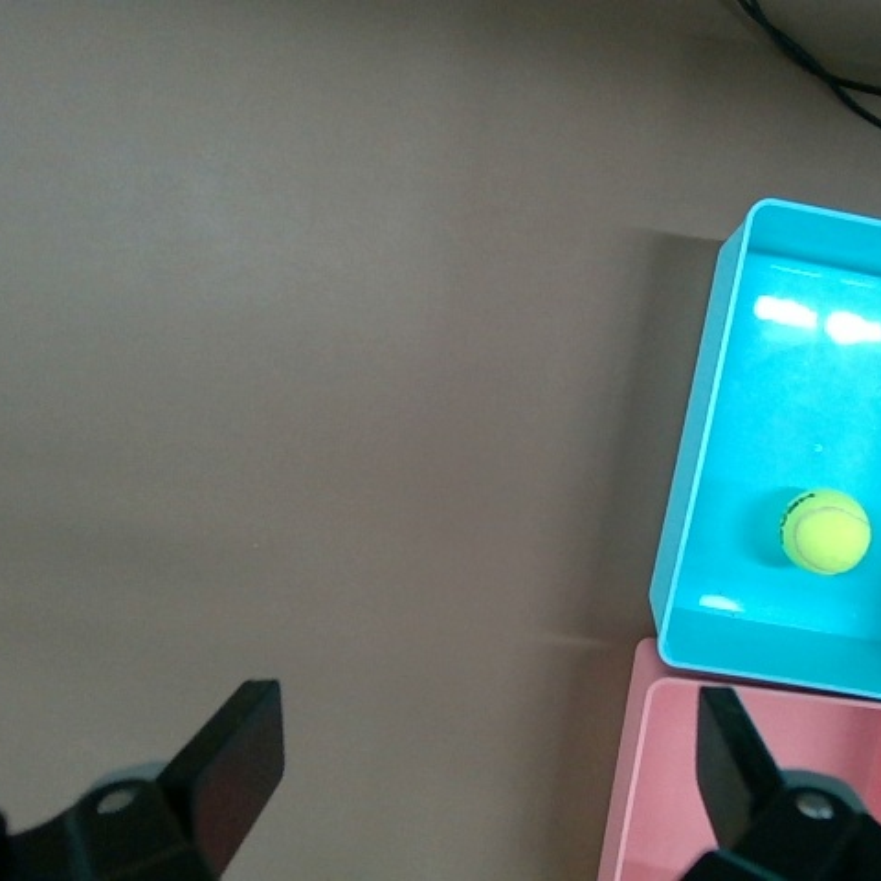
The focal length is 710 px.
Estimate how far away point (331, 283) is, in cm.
55.1
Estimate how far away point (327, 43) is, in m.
0.531
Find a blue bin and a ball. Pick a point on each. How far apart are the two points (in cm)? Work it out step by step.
Blue bin: pixel (694, 461), depth ≈ 48.7 cm
Ball: pixel (828, 535), depth ≈ 51.7 cm
Gap in the image plane ≈ 11.8 cm
Depth gap = 51.7 − 48.7 = 3.0 cm
Straight-line distance = √(gap in the image plane² + depth gap²) = √(11.8² + 3.0²) = 12.2 cm
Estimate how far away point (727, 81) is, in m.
0.540
